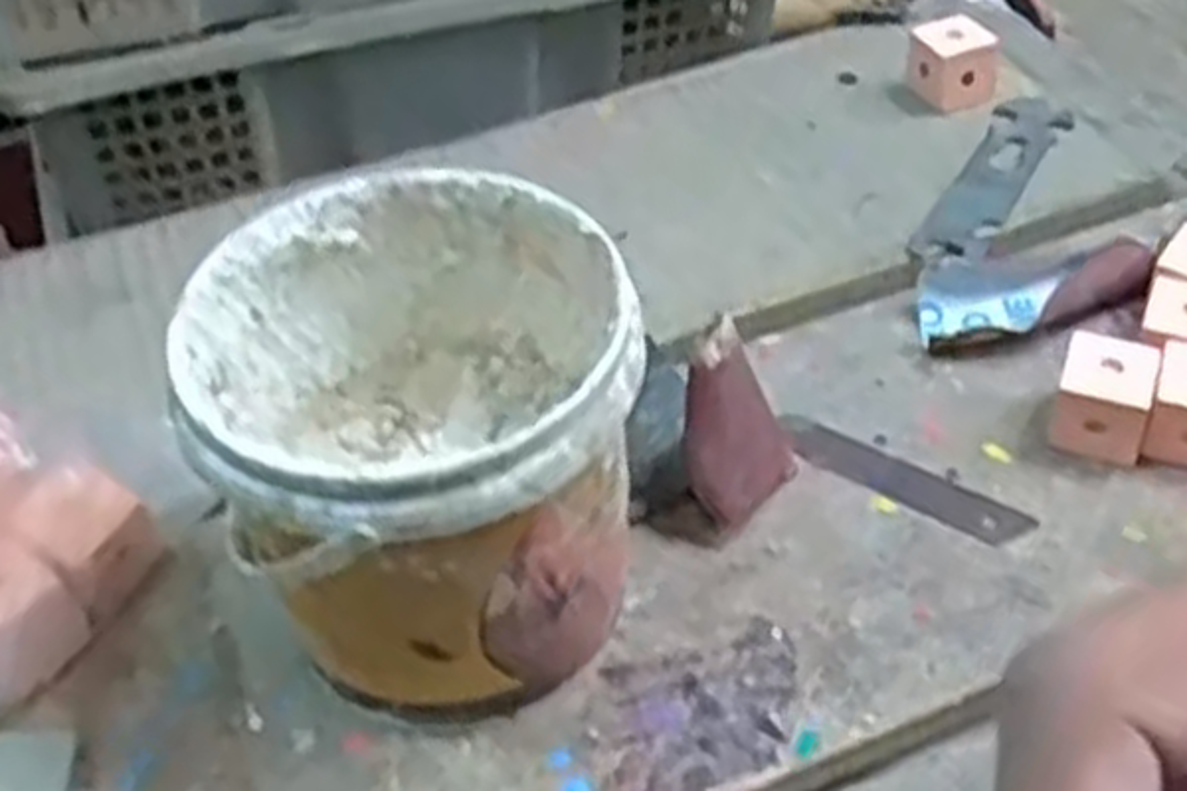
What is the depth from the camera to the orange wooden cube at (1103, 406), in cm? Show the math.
Edge pixels: (1118, 338), (1090, 458)
Real span parallel to the image plane ≈ 4.3 cm
Span in pixels = √((1118 - 1090)² + (458 - 338)²) = 123 px
Focal length ≈ 1470 px
Distance from the camera = focal length · real span / span in pixels = 1470 · 4.3 / 123 = 51.4 cm
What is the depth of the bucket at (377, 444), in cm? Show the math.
Edge pixels: (405, 169), (408, 715)
Real span parallel to the image plane ≈ 16.3 cm
Span in pixels = √((408 - 405)² + (715 - 169)²) = 546 px
Distance from the camera = focal length · real span / span in pixels = 1470 · 16.3 / 546 = 43.9 cm
